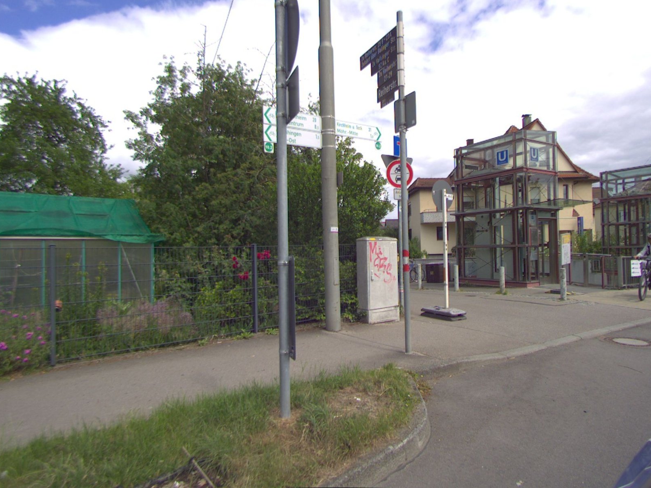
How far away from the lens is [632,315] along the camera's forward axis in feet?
25.8

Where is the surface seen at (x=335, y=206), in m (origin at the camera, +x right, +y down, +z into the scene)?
(0.19, -0.70, 7.74)

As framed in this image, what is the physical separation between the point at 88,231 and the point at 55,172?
1320 cm

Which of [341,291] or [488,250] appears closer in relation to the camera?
[341,291]

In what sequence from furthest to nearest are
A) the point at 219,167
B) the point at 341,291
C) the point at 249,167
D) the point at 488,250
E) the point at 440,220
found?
the point at 440,220 > the point at 488,250 > the point at 219,167 > the point at 249,167 > the point at 341,291

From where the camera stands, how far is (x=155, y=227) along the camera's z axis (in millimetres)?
9081

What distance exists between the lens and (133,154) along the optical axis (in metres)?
9.72

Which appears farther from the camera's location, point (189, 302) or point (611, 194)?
point (611, 194)

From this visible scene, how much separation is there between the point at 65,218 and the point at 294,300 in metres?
4.82

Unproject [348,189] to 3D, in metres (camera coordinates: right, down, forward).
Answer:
(0.48, -1.06, 8.08)

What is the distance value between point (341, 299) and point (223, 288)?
81.9 inches

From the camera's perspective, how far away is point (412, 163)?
8417mm

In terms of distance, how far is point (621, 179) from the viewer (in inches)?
833

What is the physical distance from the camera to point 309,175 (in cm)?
720

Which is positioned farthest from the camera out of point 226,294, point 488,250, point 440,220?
point 440,220

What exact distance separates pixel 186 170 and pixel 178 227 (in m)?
2.97

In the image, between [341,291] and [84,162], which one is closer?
[341,291]

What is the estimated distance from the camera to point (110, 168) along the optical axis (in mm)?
21660

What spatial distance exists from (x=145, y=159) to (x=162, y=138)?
4.60 feet

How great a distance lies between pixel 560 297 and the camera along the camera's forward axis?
10213 mm

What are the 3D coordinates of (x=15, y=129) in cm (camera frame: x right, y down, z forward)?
(-1384, -494, 1841)

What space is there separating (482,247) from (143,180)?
1118 centimetres

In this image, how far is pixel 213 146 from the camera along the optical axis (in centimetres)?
909
